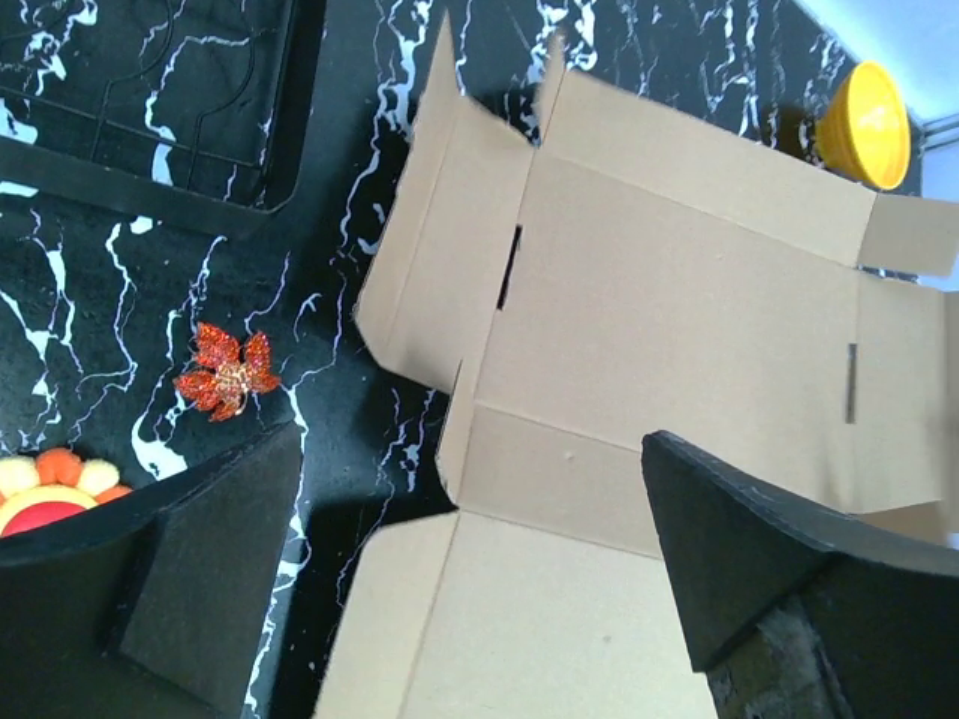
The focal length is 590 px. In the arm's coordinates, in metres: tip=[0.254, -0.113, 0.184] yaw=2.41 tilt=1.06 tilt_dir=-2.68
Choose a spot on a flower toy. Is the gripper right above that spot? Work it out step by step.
Flower toy: at (218, 388)
Where the gripper would land: (285, 425)
Offset right in the image ≈ -0.033 m
Offset up in the image ≈ 0.017 m
Image right, in the arm's axes = (cos(yaw), sin(yaw)) = (cos(2.41), sin(2.41)) = (-0.744, 0.668)
Image up, in the arm's axes = (-sin(yaw), cos(yaw)) = (-0.668, -0.744)
Move = offset right · image right + offset up · image up = -0.033 · (-0.744, 0.668) + 0.017 · (-0.668, -0.744) = (0.013, -0.035) m
New position = tip + move = (0.254, -0.113) + (0.013, -0.035) = (0.267, -0.148) m
Distance to move = √(0.013² + (-0.035)²) = 0.037 m
Lined up (within 0.02 m)? 0.037 ≥ 0.02, so no
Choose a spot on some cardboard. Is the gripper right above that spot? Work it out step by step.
Cardboard: at (621, 280)
Where the gripper would land: (285, 425)
Offset right in the image ≈ 0.207 m
Offset up in the image ≈ 0.096 m
Image right, in the arm's axes = (cos(yaw), sin(yaw)) = (cos(2.41), sin(2.41)) = (-0.744, 0.668)
Image up, in the arm's axes = (-sin(yaw), cos(yaw)) = (-0.668, -0.744)
Move = offset right · image right + offset up · image up = 0.207 · (-0.744, 0.668) + 0.096 · (-0.668, -0.744) = (-0.218, 0.067) m
New position = tip + move = (0.254, -0.113) + (-0.218, 0.067) = (0.036, -0.046) m
Distance to move = √((-0.218)² + 0.067²) = 0.228 m
Lined up (within 0.02 m)? 0.228 ≥ 0.02, so no
